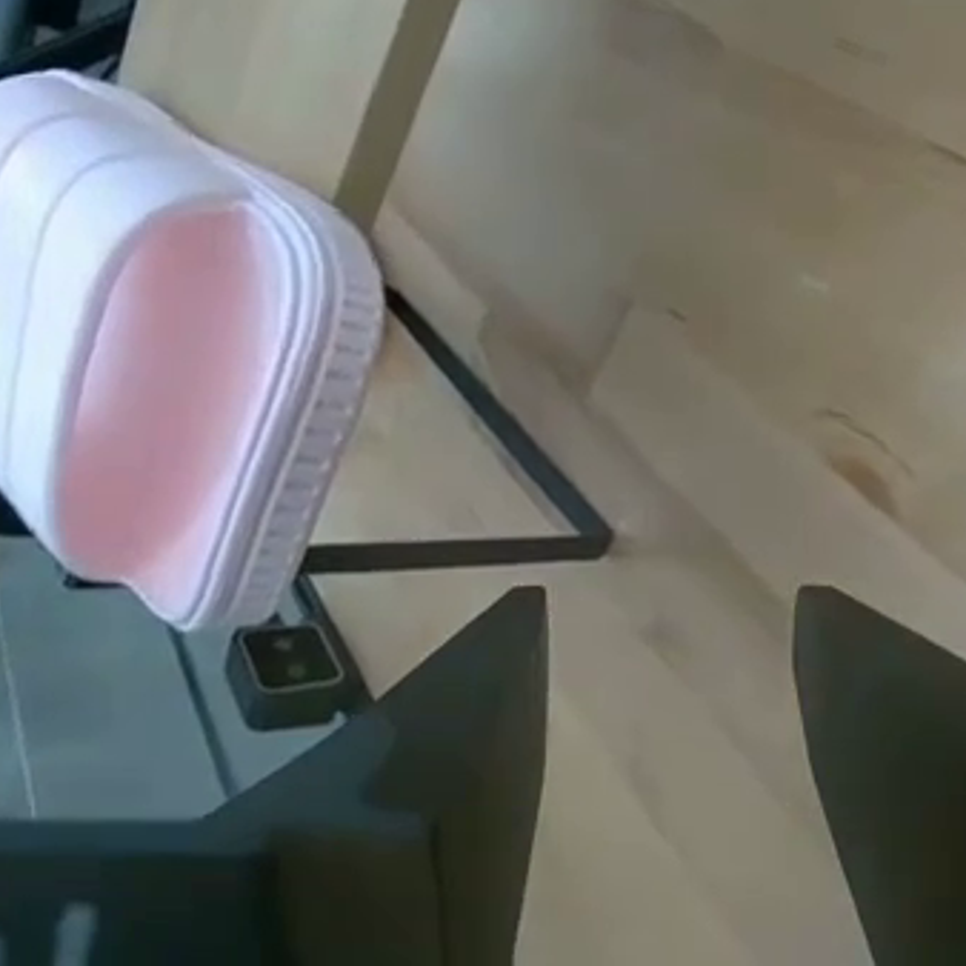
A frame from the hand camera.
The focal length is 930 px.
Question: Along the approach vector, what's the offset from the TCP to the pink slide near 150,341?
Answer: 0.078 m

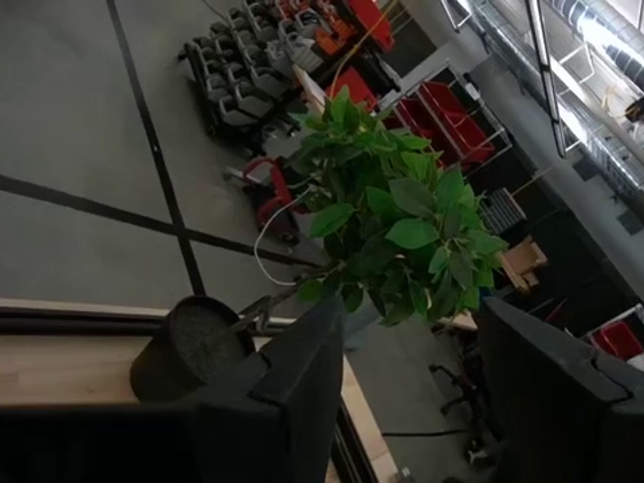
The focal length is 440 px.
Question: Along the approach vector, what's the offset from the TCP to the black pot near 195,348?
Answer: 0.307 m

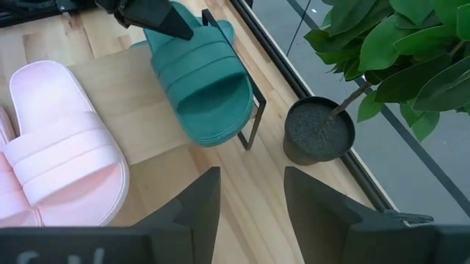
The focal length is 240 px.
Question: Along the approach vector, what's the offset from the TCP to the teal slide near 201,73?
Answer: 0.181 m

